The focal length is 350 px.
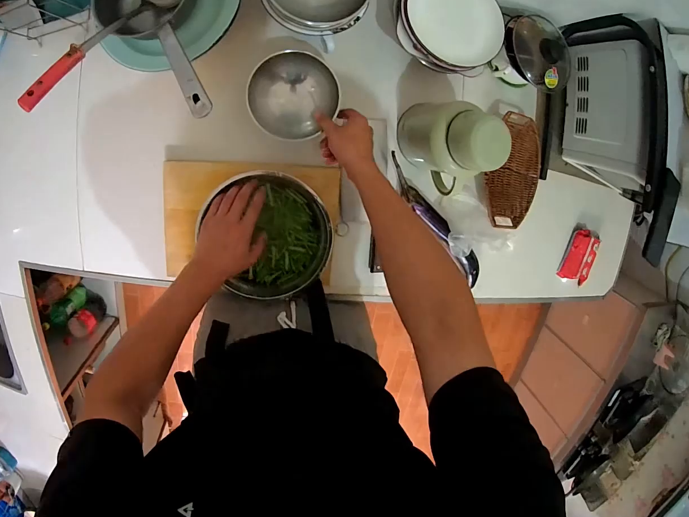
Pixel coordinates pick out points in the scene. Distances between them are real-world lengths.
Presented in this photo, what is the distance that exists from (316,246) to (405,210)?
0.26 metres

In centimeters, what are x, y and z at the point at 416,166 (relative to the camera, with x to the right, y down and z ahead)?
(15.1, -18.4, 68.7)

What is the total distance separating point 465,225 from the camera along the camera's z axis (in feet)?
2.16

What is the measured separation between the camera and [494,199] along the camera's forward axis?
2.384 feet

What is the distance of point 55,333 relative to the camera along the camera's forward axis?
102.3 centimetres

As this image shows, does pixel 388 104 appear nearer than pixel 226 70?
No

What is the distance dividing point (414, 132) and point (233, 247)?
40.2 centimetres

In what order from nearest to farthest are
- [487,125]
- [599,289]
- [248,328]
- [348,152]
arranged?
[487,125] < [348,152] < [248,328] < [599,289]

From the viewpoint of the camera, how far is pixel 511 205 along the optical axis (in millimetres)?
731

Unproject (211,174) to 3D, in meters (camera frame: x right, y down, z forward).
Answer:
(-0.243, -0.155, 0.595)

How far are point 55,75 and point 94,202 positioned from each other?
355 millimetres

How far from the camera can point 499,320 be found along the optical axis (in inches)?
70.49

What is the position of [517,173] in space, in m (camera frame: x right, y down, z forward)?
(0.411, -0.187, 0.723)

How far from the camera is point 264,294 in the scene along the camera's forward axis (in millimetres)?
652

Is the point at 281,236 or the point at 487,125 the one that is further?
the point at 281,236

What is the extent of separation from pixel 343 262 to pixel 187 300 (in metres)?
0.34

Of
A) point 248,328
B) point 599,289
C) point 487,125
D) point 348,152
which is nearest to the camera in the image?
point 487,125

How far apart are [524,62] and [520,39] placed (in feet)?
0.19

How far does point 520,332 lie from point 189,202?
1811 mm

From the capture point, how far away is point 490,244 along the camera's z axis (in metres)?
0.77

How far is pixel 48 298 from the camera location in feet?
3.48

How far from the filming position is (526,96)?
67.7 centimetres

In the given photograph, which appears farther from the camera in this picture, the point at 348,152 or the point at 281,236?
the point at 281,236
